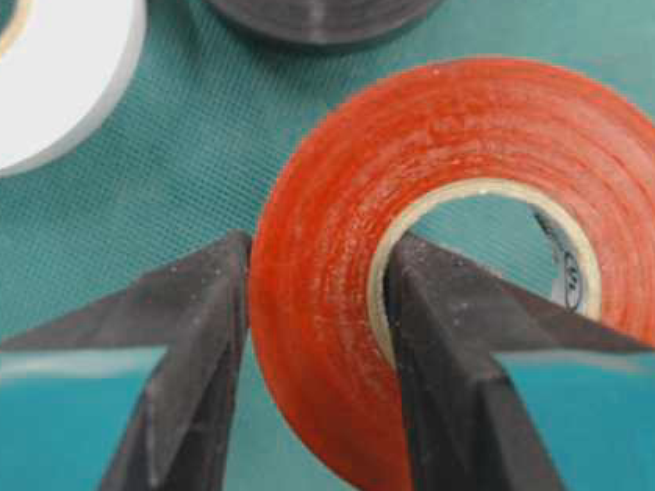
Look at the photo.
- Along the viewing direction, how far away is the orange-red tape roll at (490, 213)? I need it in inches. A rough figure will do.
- 9 inches
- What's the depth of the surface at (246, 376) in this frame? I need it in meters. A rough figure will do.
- 0.22 meters
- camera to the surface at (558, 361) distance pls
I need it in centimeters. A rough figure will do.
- 9 centimeters
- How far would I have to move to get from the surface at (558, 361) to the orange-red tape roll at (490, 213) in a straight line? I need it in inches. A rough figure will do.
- 5 inches
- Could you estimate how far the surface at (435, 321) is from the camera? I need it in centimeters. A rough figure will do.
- 11 centimeters
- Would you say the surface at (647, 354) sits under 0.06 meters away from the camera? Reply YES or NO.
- NO
